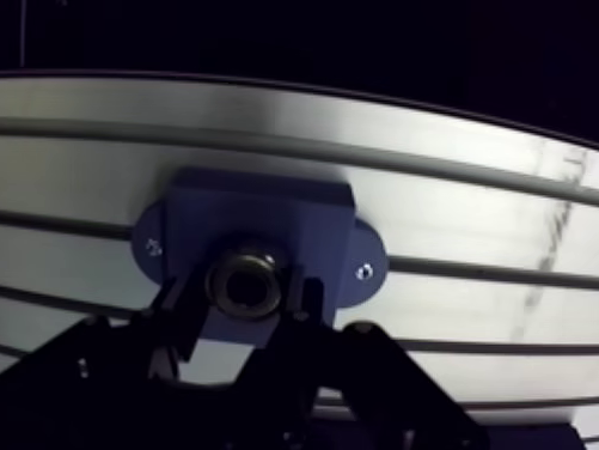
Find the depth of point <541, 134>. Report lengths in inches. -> ~7.4 inches
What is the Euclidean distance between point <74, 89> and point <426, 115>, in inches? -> ~6.1 inches
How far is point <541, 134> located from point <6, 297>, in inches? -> ~12.0 inches
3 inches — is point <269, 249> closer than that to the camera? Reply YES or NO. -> NO
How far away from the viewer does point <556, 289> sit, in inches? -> ~8.8 inches
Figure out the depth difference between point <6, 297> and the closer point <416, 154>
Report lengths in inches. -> ~1.7 inches
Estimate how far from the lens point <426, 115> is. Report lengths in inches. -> ~7.3 inches
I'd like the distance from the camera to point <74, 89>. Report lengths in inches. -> ~7.1 inches
